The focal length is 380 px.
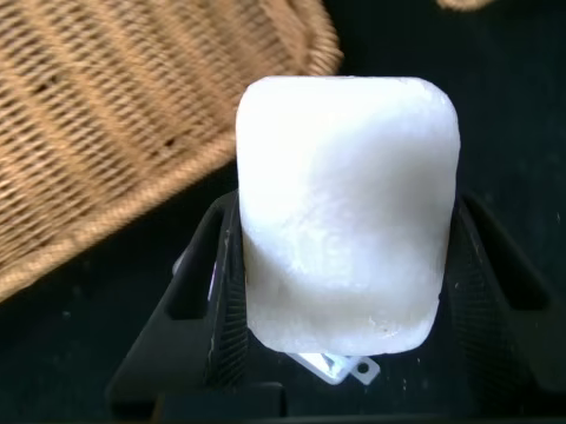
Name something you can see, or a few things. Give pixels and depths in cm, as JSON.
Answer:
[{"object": "rounded white soap-like block", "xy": [346, 212], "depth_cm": 10.3}]

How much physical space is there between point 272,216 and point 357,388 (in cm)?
19.5

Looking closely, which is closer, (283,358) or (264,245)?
(264,245)

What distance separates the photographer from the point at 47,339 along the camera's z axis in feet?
0.784

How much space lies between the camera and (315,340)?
118mm

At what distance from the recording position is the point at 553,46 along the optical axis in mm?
226

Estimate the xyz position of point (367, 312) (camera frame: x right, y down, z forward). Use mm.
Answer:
(25, 30, 112)

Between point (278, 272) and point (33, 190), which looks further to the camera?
point (33, 190)

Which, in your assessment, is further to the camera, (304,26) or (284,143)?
(304,26)

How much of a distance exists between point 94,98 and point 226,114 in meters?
0.071

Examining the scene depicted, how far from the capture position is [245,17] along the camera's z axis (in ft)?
0.684

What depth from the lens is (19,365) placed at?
24.1 cm

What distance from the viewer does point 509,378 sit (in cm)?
7.3

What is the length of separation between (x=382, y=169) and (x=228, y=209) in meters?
0.046

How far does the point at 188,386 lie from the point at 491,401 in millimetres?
66

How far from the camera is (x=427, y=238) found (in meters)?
0.106

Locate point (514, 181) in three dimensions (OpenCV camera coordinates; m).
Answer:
(0.151, -0.020, 0.236)

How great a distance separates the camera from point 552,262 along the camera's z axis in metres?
0.245
